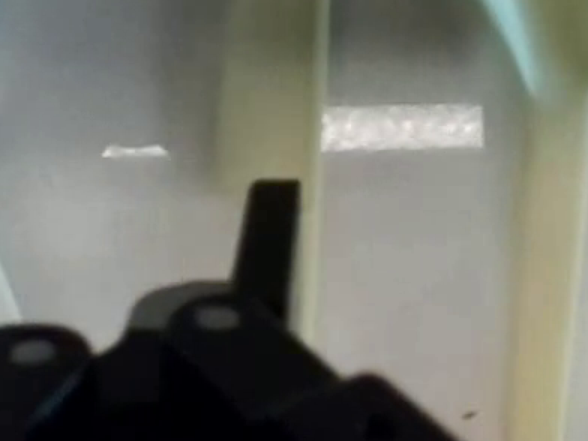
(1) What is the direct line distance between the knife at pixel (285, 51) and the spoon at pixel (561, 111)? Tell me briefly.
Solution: Close to 5.0 cm.
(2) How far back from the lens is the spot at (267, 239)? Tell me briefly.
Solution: Estimated at 14.2 cm.
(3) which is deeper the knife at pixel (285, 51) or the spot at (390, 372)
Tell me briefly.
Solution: The spot at (390, 372), I'd say.
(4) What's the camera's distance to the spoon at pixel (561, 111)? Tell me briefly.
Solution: Depth: 18.7 cm.
